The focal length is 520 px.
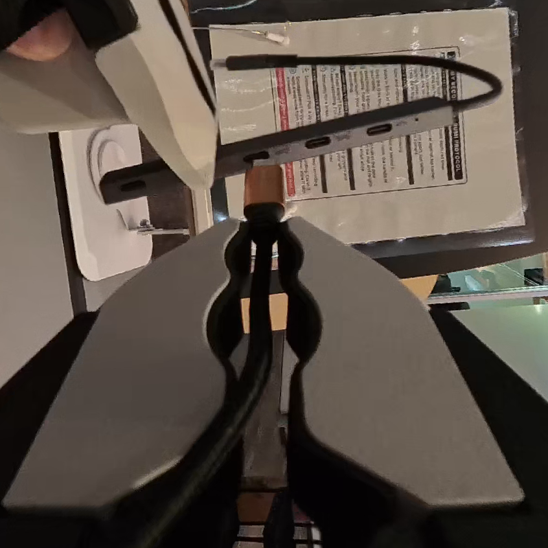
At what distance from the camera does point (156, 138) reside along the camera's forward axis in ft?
0.491

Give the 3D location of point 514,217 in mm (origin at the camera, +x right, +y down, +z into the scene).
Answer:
(231, -56, 500)

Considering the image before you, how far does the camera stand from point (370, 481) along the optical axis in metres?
0.068

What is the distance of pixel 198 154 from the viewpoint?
160 millimetres

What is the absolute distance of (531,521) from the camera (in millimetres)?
64

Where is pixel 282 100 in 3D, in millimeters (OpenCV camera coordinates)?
(8, -159, 466)

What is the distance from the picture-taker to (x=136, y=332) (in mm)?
91

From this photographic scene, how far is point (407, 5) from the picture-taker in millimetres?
470

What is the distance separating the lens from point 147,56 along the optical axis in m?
0.133

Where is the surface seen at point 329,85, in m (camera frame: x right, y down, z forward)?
(0.051, -0.174, 0.471)

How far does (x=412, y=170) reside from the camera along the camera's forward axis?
489 mm

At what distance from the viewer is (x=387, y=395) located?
0.262 feet
